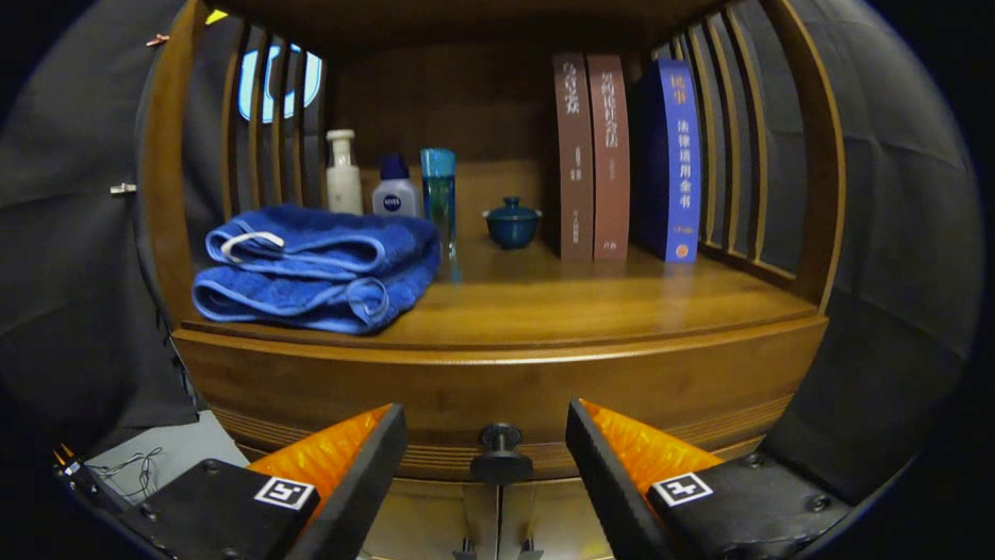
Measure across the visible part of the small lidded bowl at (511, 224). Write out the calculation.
True span ≈ 6.3 cm
Edge pixels: (490, 210), (533, 238)
Apparent span = √((533 - 490)² + (238 - 210)²) = 51 px
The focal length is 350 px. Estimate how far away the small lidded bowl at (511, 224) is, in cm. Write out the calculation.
Distance = focal length · true span / apparent span = 350 · 6.3 / 51 = 43.2 cm
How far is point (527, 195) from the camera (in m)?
0.507
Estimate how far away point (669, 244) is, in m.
0.344
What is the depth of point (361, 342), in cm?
19.8
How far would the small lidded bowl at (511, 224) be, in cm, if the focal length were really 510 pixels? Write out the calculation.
Distance = focal length · true span / apparent span = 510 · 6.3 / 51 = 63.0 cm
